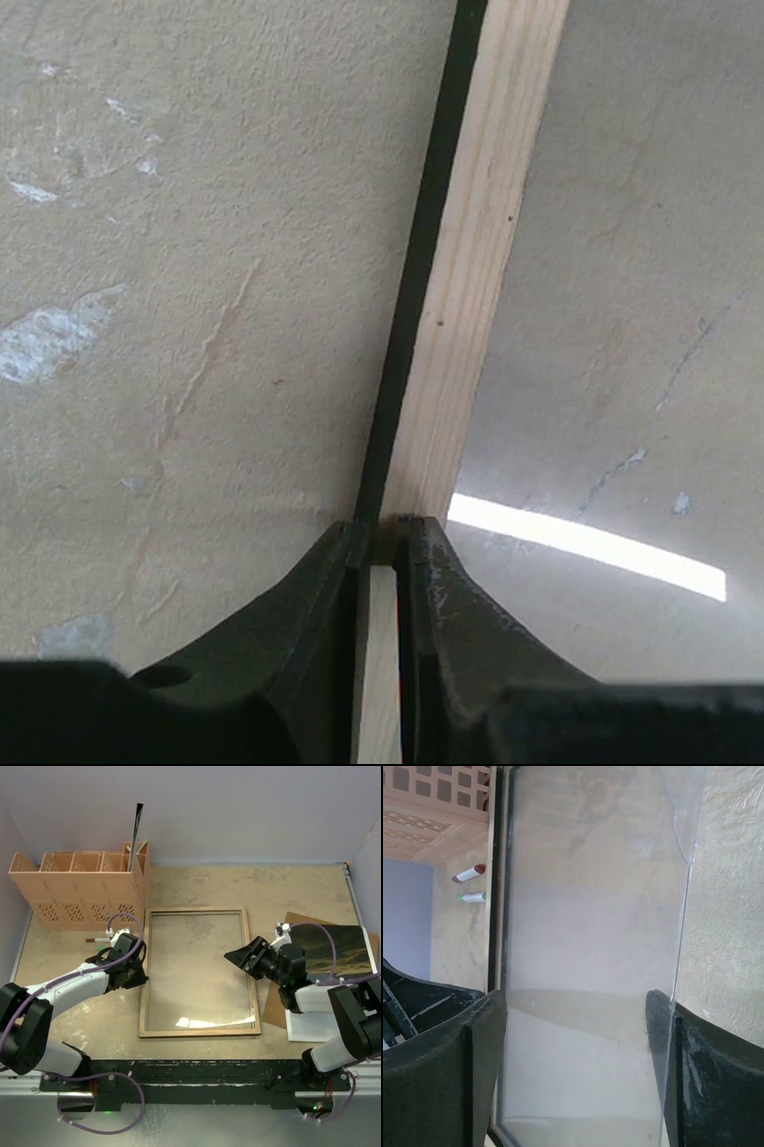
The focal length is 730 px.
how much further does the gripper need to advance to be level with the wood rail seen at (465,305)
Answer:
2.5 centimeters.
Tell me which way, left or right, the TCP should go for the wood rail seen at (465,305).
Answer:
Right.
